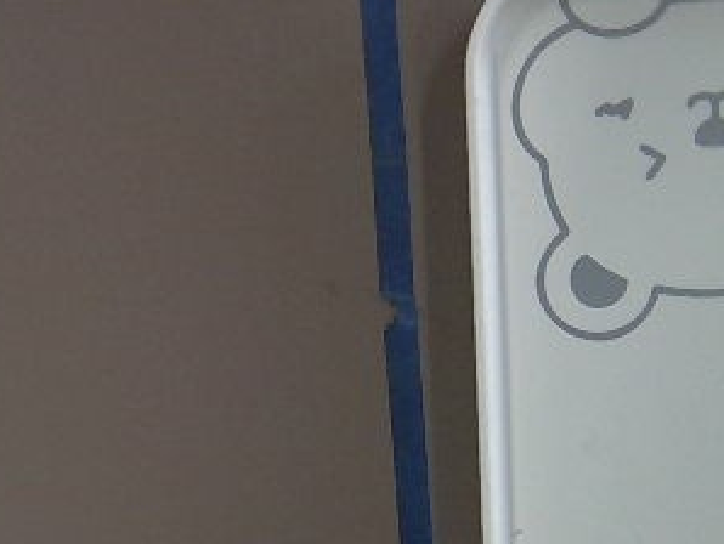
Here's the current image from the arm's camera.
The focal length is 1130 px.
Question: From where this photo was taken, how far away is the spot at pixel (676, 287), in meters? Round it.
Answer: roughly 0.35 meters

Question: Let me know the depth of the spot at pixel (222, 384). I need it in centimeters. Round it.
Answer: roughly 34 centimeters

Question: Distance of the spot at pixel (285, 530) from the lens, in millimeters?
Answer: roughly 339 millimeters

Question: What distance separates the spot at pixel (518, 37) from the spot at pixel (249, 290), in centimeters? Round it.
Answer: roughly 11 centimeters

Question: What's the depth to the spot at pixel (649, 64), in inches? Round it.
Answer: roughly 14 inches

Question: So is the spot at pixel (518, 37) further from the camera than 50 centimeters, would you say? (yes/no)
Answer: no

